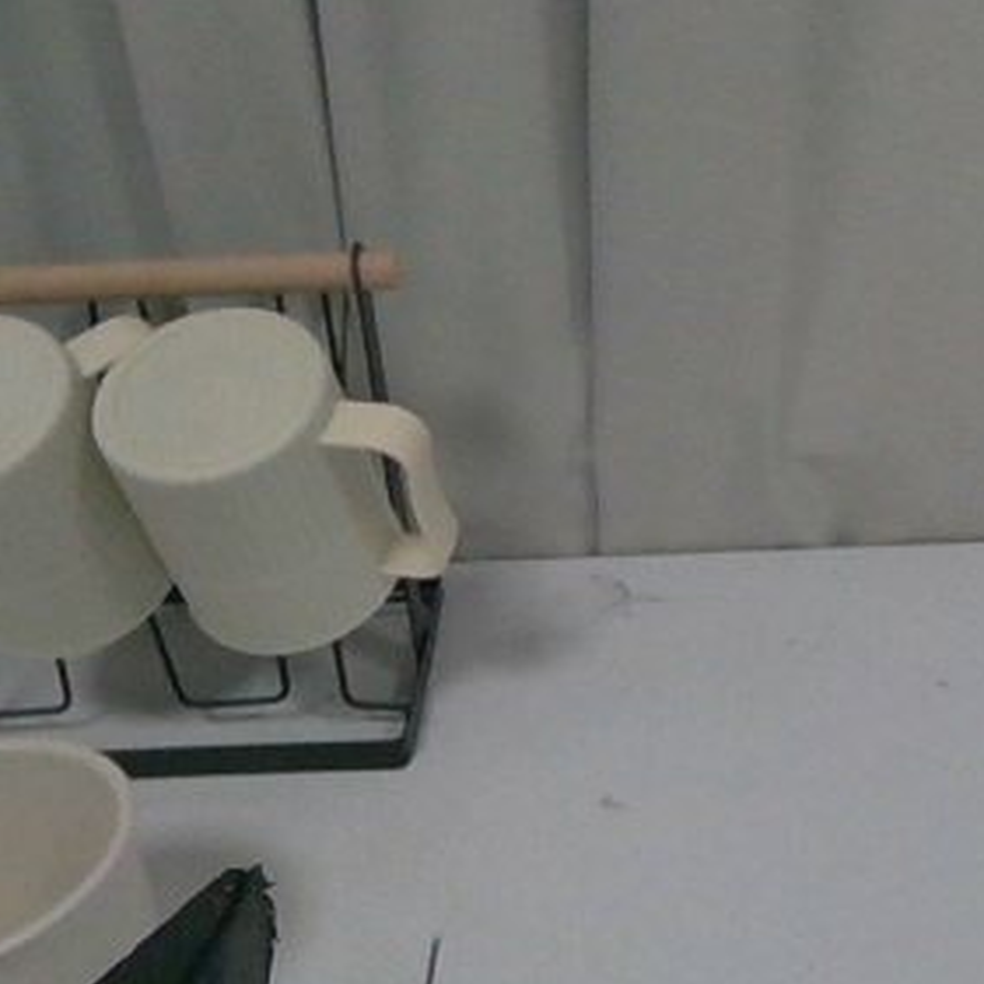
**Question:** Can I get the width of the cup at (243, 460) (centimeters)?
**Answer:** 8.3 cm

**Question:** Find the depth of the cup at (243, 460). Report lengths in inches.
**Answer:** 16.4 in

